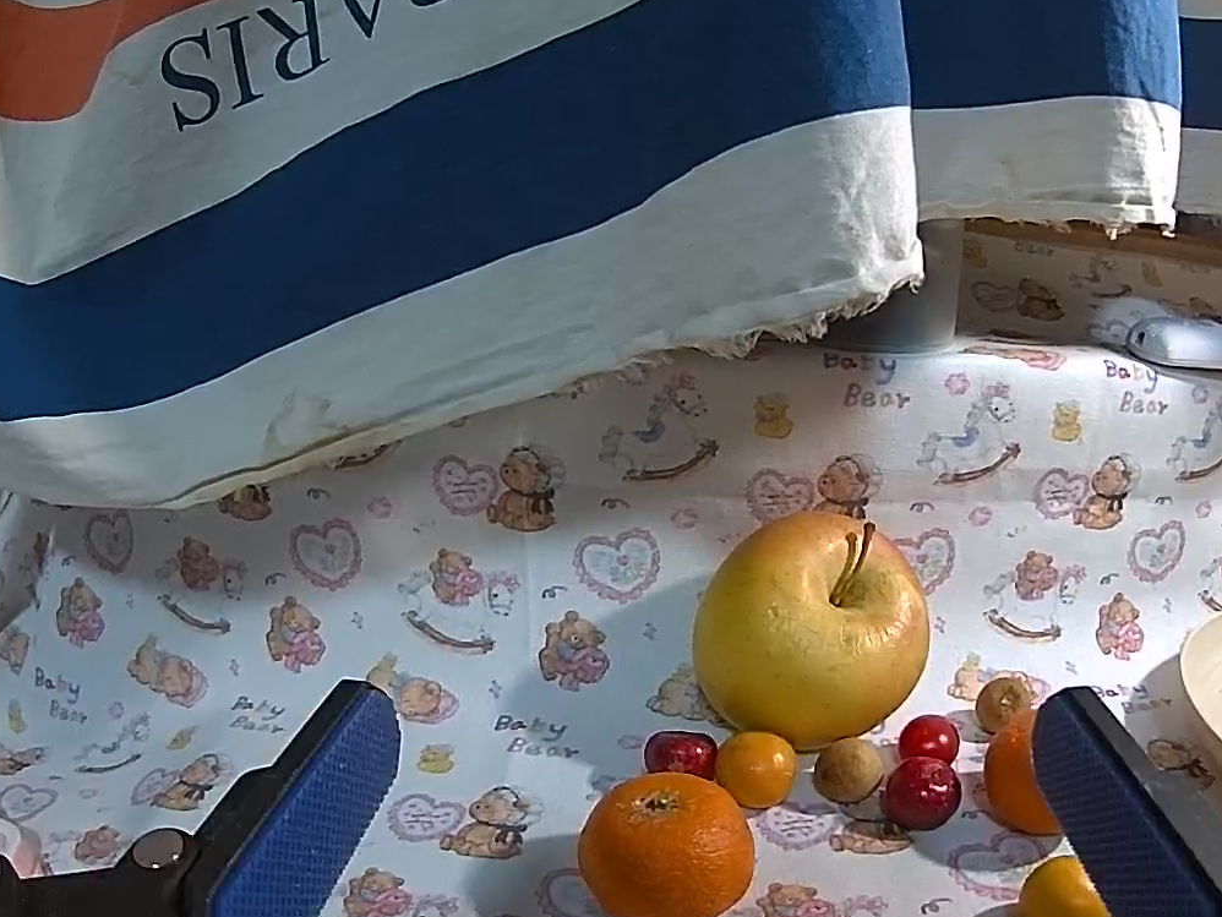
the big yellow apple grip opening (cm): 8
range to the small dark red fruit at pixel [921, 793] (cm): 23
the big yellow apple at pixel [812, 633] to the small dark red fruit at pixel [921, 793] straight line (cm): 7
